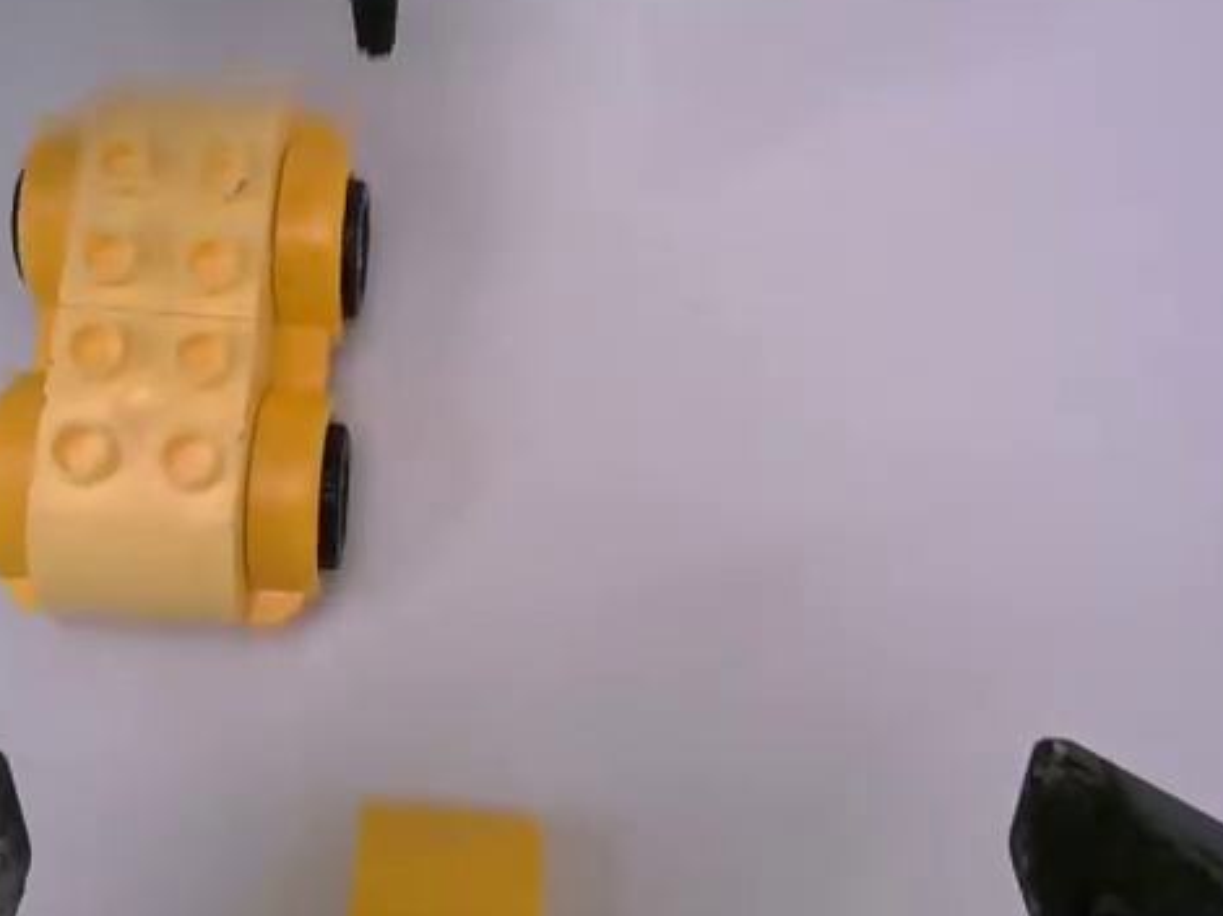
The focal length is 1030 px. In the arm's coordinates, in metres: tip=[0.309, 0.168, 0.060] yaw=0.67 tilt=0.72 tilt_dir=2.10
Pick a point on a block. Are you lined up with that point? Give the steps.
Block: pixel (438, 914)
Where the gripper would land if lowered vertically: (461, 754)
Offset right in the image: about -0.005 m
Offset up in the image: about -0.024 m
Image right, in the arm's axes = (cos(yaw), sin(yaw)) = (cos(0.67), sin(0.67)) = (0.784, 0.621)
Image up, in the arm's axes = (-sin(yaw), cos(yaw)) = (-0.621, 0.784)
Move = offset right * image right + offset up * image up = -0.005 * (0.784, 0.621) + (-0.024) * (-0.621, 0.784) = (0.011, -0.022) m
New position = tip + move = (0.309, 0.168) + (0.011, -0.022) = (0.320, 0.146) m
Distance to move = sqrt(0.011^2 + (-0.022)^2) = 0.025 m
Lined up (within 0.02 m)? 0.025 >= 0.02, so no
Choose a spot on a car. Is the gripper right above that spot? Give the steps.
Car: pixel (152, 352)
Where the gripper would land if lowered vertically: (461, 754)
Offset right in the image: about -0.052 m
Offset up in the image: about 0.064 m
Image right, in the arm's axes = (cos(yaw), sin(yaw)) = (cos(0.67), sin(0.67)) = (0.784, 0.621)
Image up, in the arm's axes = (-sin(yaw), cos(yaw)) = (-0.621, 0.784)
Move = offset right * image right + offset up * image up = -0.052 * (0.784, 0.621) + 0.064 * (-0.621, 0.784) = (-0.081, 0.018) m
New position = tip + move = (0.309, 0.168) + (-0.081, 0.018) = (0.228, 0.186) m
Distance to move = sqrt((-0.081)^2 + 0.018^2) = 0.083 m
Lined up (within 0.02 m)? 0.083 >= 0.02, so no
